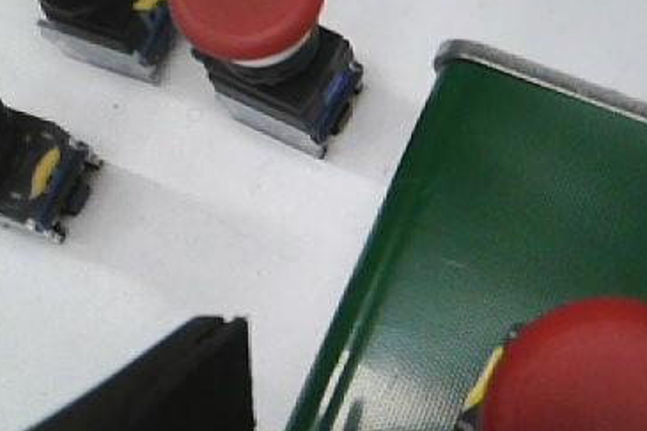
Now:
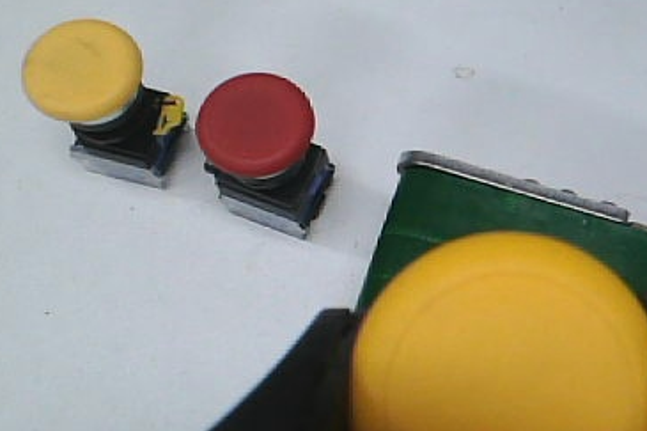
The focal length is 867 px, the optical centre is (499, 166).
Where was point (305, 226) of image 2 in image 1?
[321, 140]
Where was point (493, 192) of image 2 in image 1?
[560, 101]
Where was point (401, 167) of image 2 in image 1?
[439, 62]
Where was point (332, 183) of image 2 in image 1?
[360, 89]
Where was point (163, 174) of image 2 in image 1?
[153, 64]
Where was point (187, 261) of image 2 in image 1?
[176, 175]
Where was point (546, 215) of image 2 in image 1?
[632, 137]
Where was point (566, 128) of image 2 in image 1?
out of view
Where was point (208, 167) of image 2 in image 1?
[194, 51]
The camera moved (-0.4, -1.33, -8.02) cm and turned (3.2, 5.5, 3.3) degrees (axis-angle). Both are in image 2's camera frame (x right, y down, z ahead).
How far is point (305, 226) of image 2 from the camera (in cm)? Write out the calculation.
Same point in image 1: (321, 140)
Lens distortion: small
Without the rotation = (321, 140) rotated by (-3.2, -5.5, -3.3) degrees = (232, 201)
Parallax in x = 232 − 305 = -73 px
Pixels from centre = 232 − 499 = -267 px
Depth = (focal length × move right − pixels from centre × move ahead) / parallax = (867 × (-0.4) − (-267) × (-8.02)) / (-73) = (-346.8 − 2141.34) / (-73) = -2488.14 / (-73) = 34.1 cm
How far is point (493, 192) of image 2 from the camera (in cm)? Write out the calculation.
Same point in image 1: (560, 101)
Lens distortion: small
Without the rotation = (560, 101) rotated by (-3.2, -5.5, -3.3) degrees = (474, 149)
Parallax in y = 149 − 192 = -43 px
Pixels from centre = 149 − 166 = -17 px
Depth = (focal length × move down − pixels from centre × move ahead) / parallax = (867 × (-1.33) − (-17) × (-8.02)) / (-43) = (-1153.11 − 136.34) / (-43) = -1289.45 / (-43) = 30.0 cm
